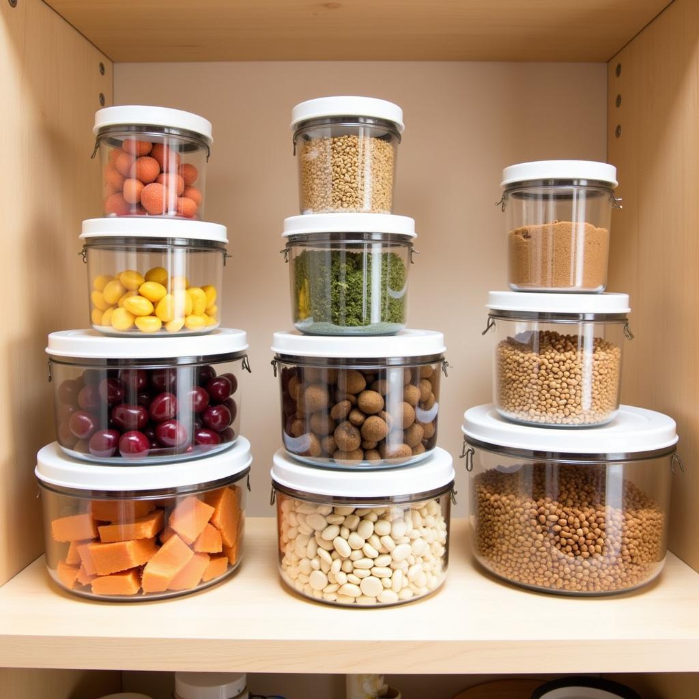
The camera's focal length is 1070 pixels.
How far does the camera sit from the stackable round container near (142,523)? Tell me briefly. Roughly 86.8 cm.
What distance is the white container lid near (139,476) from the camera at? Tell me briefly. Around 86.5 cm.
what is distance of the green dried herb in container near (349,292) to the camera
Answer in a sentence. The depth is 90.7 cm.
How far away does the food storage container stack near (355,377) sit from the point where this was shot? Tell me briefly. Somewhere near 88.7 cm.
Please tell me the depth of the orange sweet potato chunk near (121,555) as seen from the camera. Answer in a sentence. I'd say 86.1 cm.
